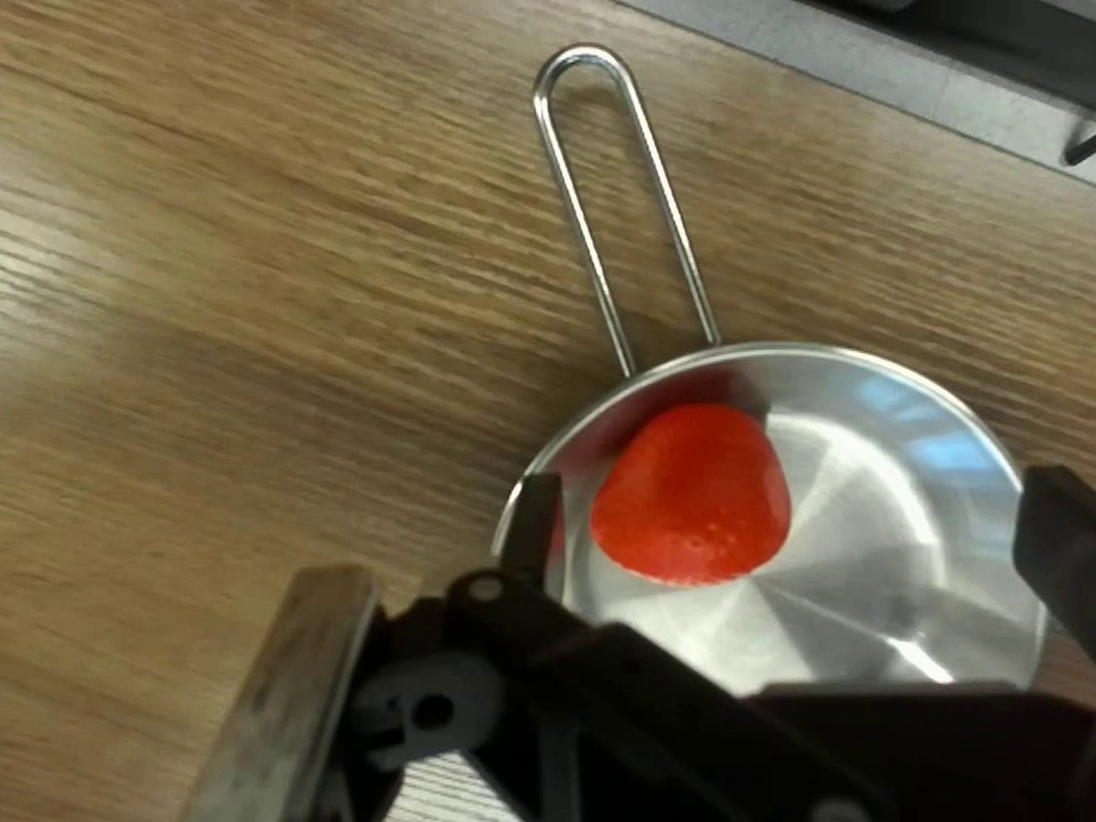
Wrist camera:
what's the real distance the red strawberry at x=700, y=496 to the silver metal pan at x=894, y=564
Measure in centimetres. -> 6.8cm
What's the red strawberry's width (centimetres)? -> 4.3cm
